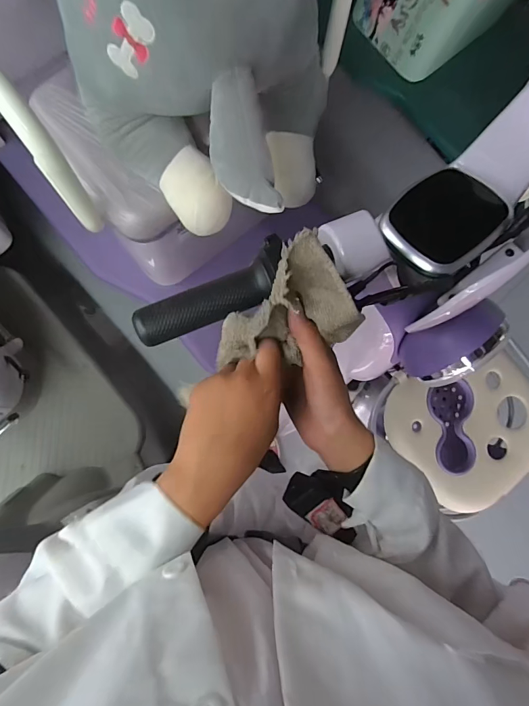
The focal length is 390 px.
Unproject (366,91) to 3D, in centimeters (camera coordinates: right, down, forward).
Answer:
(34.3, -87.6, 131.4)

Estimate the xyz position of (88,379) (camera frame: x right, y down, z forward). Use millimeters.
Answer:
(-490, 74, 1091)

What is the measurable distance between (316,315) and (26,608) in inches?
11.16

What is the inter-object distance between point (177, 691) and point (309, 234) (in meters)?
0.259

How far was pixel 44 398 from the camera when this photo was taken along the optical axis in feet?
3.450

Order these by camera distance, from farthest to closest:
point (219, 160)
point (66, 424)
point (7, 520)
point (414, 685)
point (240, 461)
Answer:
point (66, 424) > point (7, 520) > point (219, 160) > point (240, 461) > point (414, 685)

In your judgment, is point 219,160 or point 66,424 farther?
point 66,424

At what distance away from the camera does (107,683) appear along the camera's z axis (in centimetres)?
15.8

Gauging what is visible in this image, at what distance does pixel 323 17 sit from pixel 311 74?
0.418 feet

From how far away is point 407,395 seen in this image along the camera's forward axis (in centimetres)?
66.2

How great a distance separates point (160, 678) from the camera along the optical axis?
0.156 meters

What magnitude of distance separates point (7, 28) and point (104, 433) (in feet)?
3.401

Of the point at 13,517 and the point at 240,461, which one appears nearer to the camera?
the point at 240,461

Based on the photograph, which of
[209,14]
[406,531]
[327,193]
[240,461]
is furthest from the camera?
[327,193]

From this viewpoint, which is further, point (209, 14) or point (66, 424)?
point (66, 424)

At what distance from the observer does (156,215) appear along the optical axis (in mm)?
704

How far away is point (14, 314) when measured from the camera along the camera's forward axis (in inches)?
42.30

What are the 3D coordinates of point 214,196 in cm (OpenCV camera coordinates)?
(-8.1, -25.0, 62.9)

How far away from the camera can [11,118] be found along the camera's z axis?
50.2 cm

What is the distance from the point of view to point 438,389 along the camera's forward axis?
33.72 inches

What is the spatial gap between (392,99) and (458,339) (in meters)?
1.142

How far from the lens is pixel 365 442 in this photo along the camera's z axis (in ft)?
1.047

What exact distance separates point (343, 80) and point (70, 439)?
142.3cm
